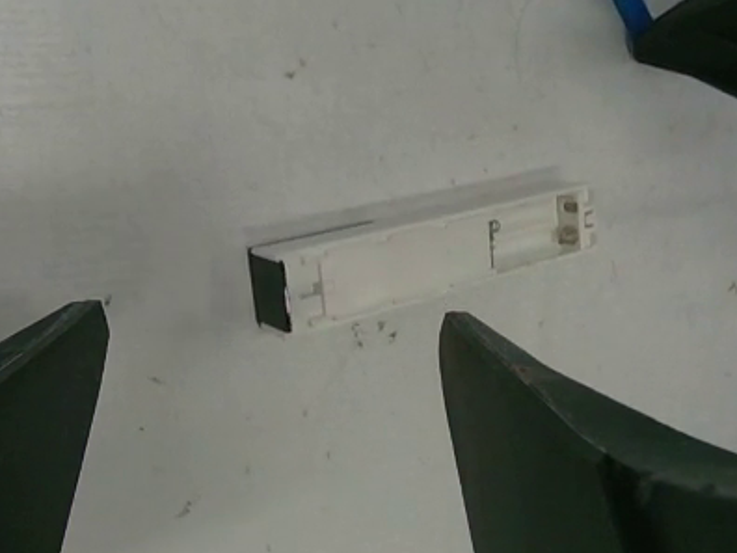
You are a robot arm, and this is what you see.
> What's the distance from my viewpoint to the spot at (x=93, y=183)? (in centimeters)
About 21.5cm.
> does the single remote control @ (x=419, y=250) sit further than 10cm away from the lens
Yes.
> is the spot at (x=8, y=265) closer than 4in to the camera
No.
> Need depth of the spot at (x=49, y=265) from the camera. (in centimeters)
About 21.1cm.
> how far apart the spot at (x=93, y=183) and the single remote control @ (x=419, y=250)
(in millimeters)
About 113mm.
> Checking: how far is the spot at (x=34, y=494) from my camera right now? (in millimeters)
About 110mm.
